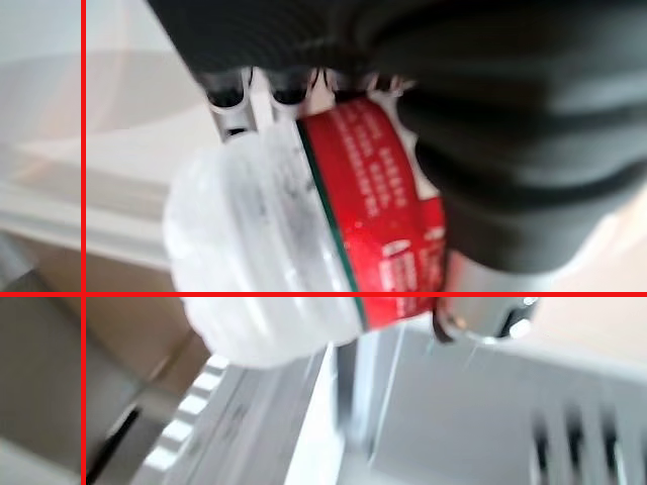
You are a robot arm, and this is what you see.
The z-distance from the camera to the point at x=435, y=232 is 8.5 cm.
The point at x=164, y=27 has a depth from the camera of 6.6 cm.
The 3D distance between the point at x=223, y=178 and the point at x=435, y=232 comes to 5.8 cm.
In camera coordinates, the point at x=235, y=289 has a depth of 8.4 cm.
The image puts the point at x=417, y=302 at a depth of 9.3 cm.
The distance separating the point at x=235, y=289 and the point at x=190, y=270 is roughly 1.3 cm.
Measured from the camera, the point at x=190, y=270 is 8.4 cm away.
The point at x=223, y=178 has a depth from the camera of 8.3 cm.
